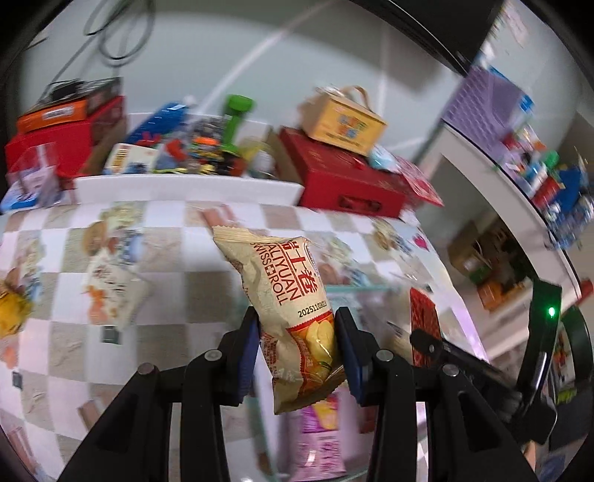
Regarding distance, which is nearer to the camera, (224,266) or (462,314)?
(224,266)

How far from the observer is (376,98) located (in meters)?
0.564

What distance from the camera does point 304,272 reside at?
10.8cm

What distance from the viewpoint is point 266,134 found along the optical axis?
583mm

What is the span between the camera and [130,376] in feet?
0.522

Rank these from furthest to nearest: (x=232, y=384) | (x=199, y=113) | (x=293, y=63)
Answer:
(x=199, y=113) > (x=293, y=63) > (x=232, y=384)

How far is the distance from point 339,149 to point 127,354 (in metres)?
0.669

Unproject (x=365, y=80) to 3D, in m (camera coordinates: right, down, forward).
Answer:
(0.206, -0.519, 0.507)

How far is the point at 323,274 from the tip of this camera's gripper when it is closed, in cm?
21.2

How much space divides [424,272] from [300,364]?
0.408 m

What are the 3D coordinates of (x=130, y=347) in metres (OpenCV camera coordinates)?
(-0.172, 0.097, 0.177)

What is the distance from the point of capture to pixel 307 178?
0.454 metres

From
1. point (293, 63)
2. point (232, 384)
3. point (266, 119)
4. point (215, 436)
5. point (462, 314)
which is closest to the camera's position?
point (215, 436)

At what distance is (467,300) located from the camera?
1309 millimetres

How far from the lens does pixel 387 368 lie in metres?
0.067

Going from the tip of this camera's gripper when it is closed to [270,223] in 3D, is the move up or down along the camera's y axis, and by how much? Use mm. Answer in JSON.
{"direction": "up", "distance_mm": 84}

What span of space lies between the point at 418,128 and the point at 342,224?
0.623 m

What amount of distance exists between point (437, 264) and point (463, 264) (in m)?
1.368

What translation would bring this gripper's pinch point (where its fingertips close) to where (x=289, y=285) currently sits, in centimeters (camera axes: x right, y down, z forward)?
(-0.3, -2.1, -2.9)

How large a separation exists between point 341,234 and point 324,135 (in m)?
0.314

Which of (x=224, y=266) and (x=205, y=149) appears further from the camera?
(x=205, y=149)

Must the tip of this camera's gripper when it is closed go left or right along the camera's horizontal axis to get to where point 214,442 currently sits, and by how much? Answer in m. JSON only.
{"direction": "left", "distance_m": 0.020}

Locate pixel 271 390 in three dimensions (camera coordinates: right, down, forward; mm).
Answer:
(-25, 142, 208)

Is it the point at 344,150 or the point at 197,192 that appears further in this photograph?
the point at 344,150

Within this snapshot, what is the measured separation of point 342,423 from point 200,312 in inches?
8.09

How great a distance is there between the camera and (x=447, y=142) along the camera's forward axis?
63.0 centimetres

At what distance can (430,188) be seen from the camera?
2.236 feet
